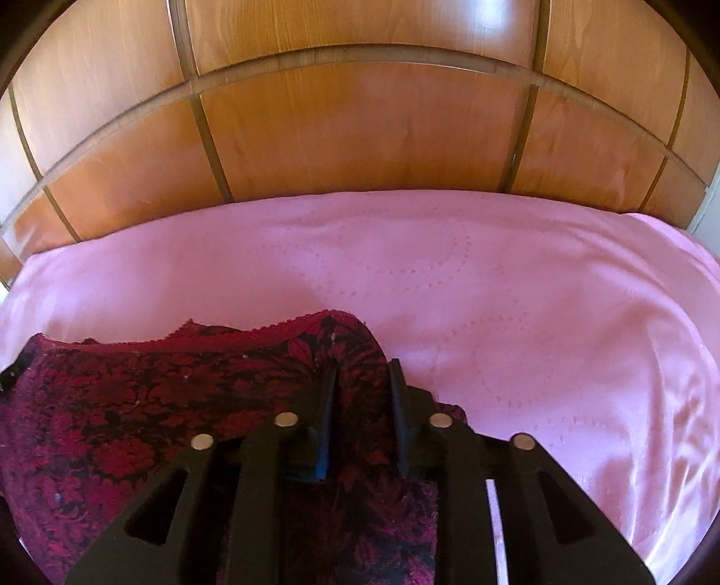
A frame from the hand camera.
Find the distance between pixel 353,304 and the camera. Use metres. Round it. Return JSON.
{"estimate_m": 0.21}

How far does pixel 353,304 sit from pixel 438,386, in metres? Round it. Return JSON.
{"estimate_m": 0.09}

Pixel 438,386 — depth, in metres? Round it. Return JSON.
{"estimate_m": 0.17}

